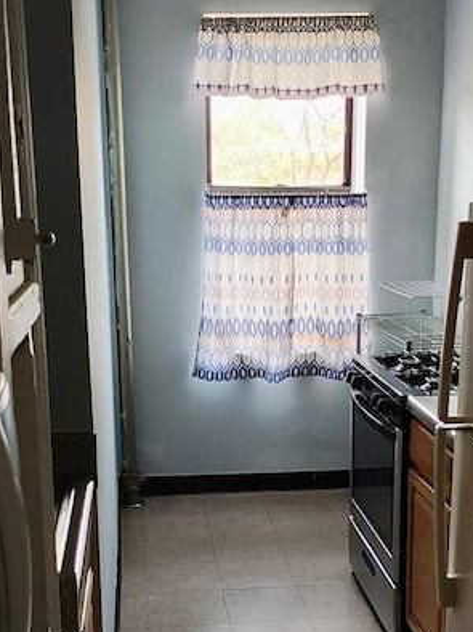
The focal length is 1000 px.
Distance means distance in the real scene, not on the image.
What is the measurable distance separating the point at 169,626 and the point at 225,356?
1.60m

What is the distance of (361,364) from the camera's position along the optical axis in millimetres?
3799

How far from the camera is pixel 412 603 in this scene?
325cm

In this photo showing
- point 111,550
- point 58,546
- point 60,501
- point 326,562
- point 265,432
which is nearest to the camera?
point 58,546

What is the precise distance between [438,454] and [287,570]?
1.97m

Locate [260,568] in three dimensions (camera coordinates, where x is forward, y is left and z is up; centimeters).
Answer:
(408, -10, -105)

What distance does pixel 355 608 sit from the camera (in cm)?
369

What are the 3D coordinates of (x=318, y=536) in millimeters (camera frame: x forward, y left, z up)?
(4437, -370, -995)

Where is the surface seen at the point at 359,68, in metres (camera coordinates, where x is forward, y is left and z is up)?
(4.73, -0.56, 1.12)

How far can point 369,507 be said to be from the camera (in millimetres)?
3645

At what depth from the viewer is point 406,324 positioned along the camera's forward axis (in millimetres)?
4472

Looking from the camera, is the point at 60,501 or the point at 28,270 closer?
the point at 28,270

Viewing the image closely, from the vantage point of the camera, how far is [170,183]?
4773 millimetres

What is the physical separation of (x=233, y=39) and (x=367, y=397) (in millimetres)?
1923

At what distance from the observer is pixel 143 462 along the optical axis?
4972 millimetres

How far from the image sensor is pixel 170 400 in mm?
4938

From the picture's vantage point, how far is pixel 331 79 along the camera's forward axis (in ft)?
15.5

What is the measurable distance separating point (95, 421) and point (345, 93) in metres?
2.65

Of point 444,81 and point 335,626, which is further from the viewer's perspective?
point 444,81

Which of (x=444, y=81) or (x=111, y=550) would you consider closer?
(x=111, y=550)

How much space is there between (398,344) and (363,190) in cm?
88

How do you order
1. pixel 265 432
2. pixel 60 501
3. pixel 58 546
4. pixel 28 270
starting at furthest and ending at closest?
pixel 265 432, pixel 60 501, pixel 58 546, pixel 28 270

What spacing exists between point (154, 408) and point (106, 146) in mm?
1300
